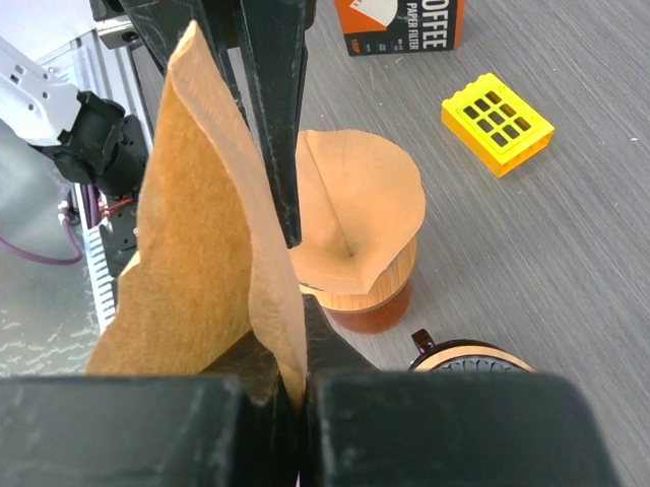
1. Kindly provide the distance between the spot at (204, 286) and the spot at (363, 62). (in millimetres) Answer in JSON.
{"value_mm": 539}
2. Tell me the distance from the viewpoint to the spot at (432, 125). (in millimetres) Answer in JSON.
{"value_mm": 518}
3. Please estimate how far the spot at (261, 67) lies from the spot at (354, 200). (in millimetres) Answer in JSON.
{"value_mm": 180}
